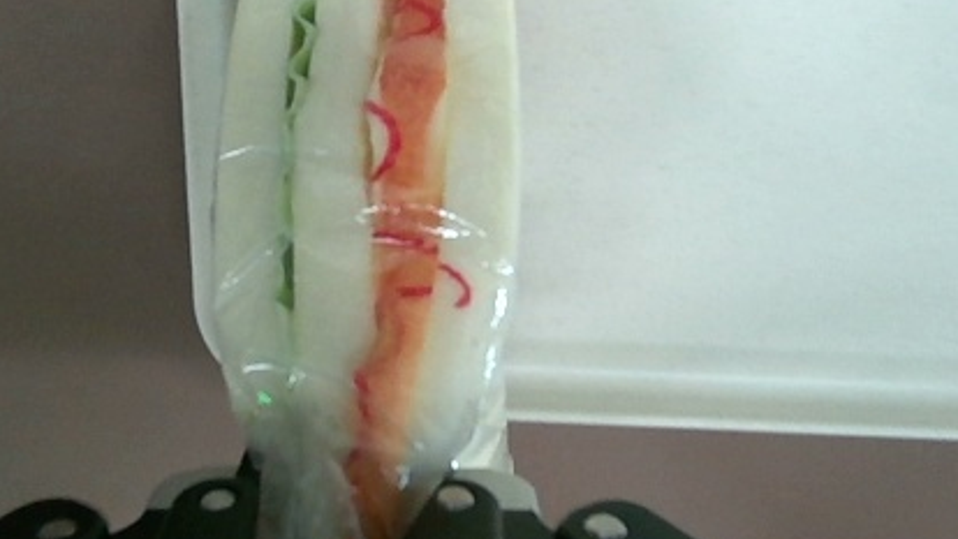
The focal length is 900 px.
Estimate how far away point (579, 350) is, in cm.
25.2
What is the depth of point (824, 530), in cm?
28.4
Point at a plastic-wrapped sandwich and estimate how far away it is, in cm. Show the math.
Location: (369, 165)
Edges: (217, 258), (513, 273)
Size in the image = sqrt((513 - 217)**2 + (273 - 258)**2) = 296 px
Real size ~ 4.3 cm
Distance from the camera = focal length * real size / size in the image = 900 * 4.3 / 296 = 13.1 cm
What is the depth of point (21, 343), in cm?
25.2
